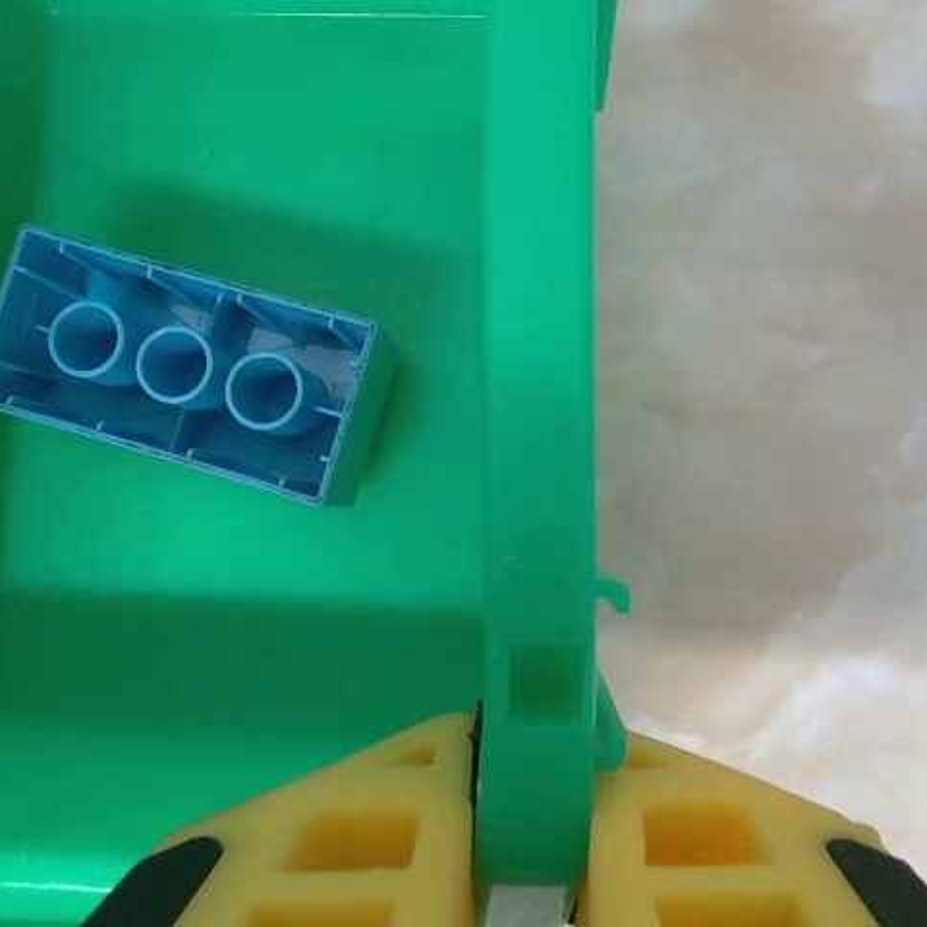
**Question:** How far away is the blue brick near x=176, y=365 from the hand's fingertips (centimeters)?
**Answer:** 9.1 cm.

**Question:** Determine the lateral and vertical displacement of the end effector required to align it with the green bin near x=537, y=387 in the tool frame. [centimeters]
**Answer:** Right: 0.1 cm, up: 5.1 cm.

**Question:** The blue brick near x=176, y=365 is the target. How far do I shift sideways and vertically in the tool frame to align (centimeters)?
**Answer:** Left: 6.1 cm, up: 3.1 cm.

